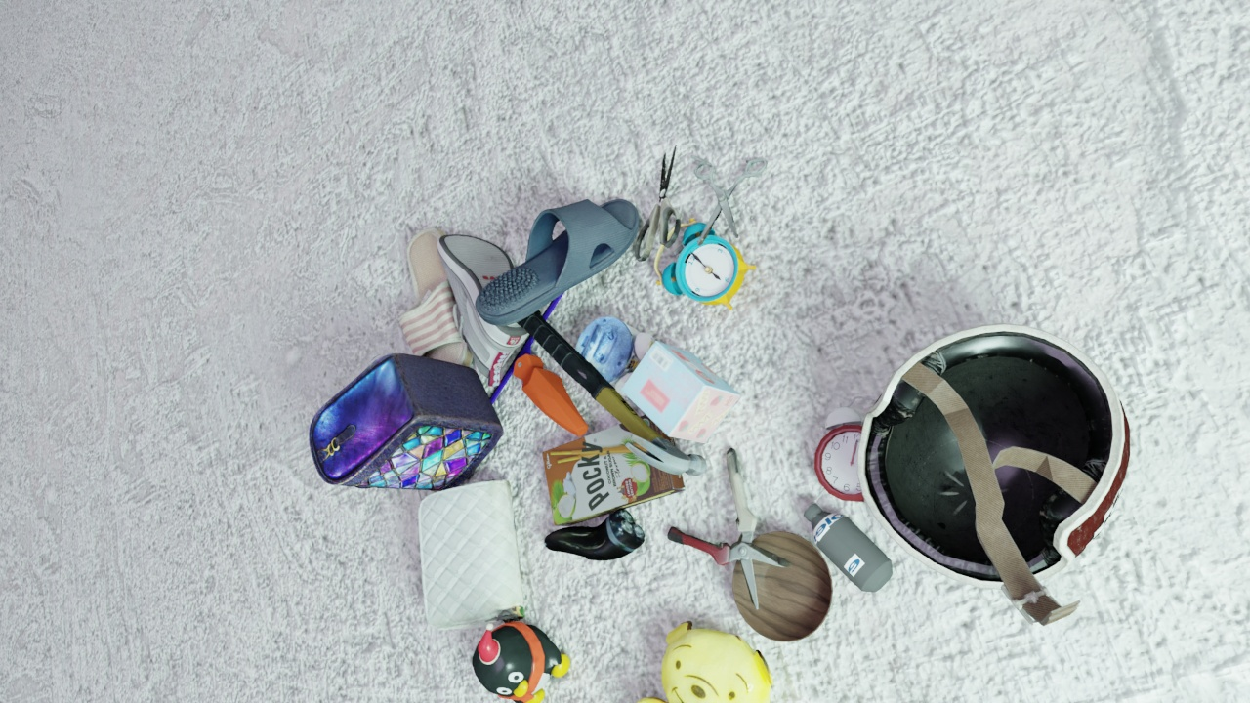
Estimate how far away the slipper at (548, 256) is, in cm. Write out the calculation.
Edges: (475, 306), (635, 206)
True size across the line of sight ≈ 24.5 cm
Size in the image = √((635 − 475)² + (306 − 206)²) = 189 px
Focal length ≈ 900 px
Distance from the camera = focal length × true size ÷ size in the image = 900 × 24.5 ÷ 189 = 116.7 cm
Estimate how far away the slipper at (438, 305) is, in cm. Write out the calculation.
Edges: (422, 230), (453, 363)
True size across the line of sight ≈ 21.1 cm
Size in the image = √((453 − 422)² + (363 − 230)²) = 137 px
Distance from the camera = focal length × true size ÷ size in the image = 900 × 21.1 ÷ 137 = 138.6 cm
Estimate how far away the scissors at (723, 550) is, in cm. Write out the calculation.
Edges: (668, 530), (759, 604)
True size across the line of sight ≈ 13.7 cm
Size in the image = √((759 − 668)² + (604 − 530)²) = 117 px
Distance from the camera = focal length × true size ÷ size in the image = 900 × 13.7 ÷ 117 = 105.4 cm
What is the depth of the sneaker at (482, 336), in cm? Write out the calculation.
Edges: (452, 235), (494, 387)
True size across the line of sight ≈ 23.1 cm
Size in the image = √((494 − 452)² + (387 − 235)²) = 158 px
Distance from the camera = focal length × true size ÷ size in the image = 900 × 23.1 ÷ 158 = 131.6 cm
